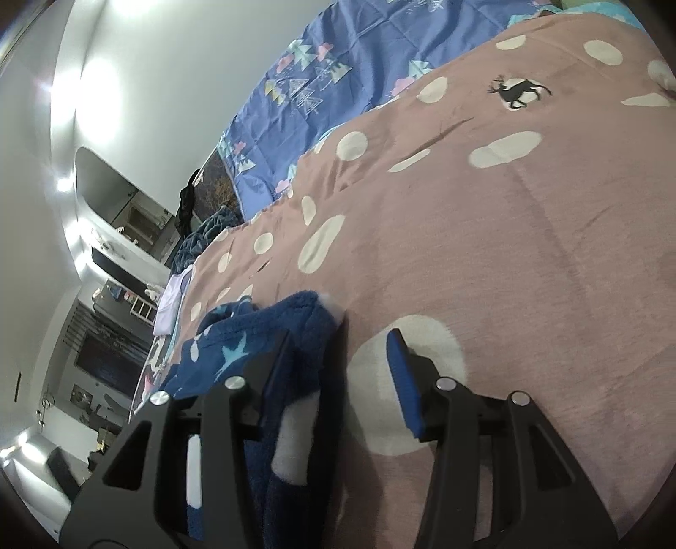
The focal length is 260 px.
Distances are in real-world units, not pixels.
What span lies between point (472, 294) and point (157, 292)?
3.458 meters

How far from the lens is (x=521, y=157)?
12.9 cm

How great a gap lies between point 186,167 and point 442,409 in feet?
5.792

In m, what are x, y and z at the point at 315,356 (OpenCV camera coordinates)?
(-0.012, 0.051, 0.141)

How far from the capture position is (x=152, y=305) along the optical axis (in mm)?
3104

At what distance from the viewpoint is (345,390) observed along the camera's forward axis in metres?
0.131

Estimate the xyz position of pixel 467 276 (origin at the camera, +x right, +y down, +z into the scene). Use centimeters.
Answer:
(6.5, 0.5, 11.7)

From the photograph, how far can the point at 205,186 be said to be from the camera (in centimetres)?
124.1

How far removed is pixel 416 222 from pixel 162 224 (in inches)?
158.96

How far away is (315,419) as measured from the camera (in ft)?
0.383

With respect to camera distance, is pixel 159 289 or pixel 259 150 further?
pixel 159 289

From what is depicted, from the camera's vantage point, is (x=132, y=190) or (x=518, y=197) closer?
(x=518, y=197)

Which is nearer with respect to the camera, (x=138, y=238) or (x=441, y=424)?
(x=441, y=424)

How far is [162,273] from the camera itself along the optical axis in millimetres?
2574

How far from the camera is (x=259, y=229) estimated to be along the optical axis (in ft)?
2.533

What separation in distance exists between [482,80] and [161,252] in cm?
379.6

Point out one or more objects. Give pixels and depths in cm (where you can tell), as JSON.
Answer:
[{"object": "blanket", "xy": [549, 275], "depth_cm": 8.1}, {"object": "bed", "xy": [528, 237], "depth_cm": 9.8}, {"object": "fleece", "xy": [296, 338]}, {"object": "blue patterned quilt", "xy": [338, 72], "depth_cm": 69.7}]

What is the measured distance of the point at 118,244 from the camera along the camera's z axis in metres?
2.287
